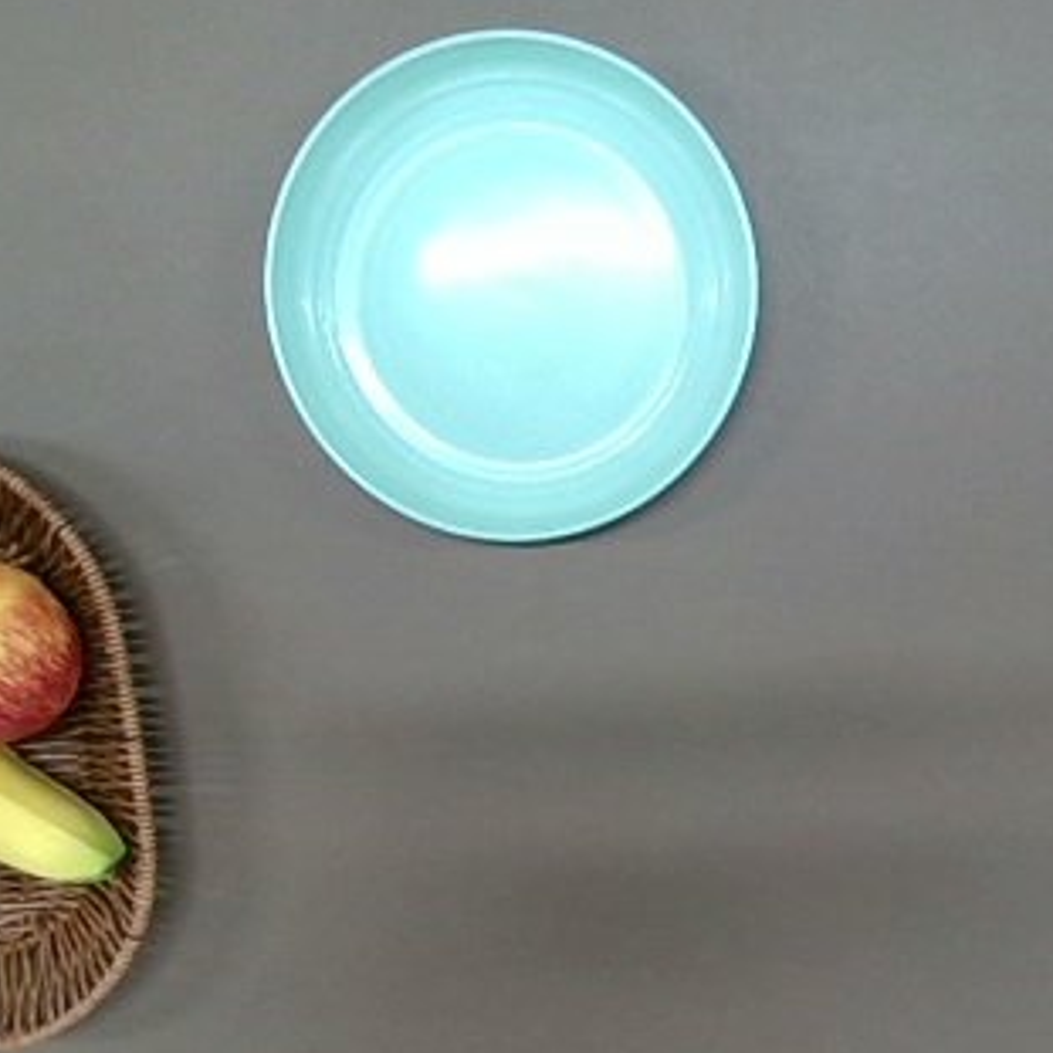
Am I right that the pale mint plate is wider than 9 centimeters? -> Yes
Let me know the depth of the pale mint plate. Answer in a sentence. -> Relative to the camera, the pale mint plate sits at a depth of 53.7 centimeters.
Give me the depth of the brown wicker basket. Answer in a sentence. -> The estimated depth of the brown wicker basket from the camera is 60.1 centimeters.
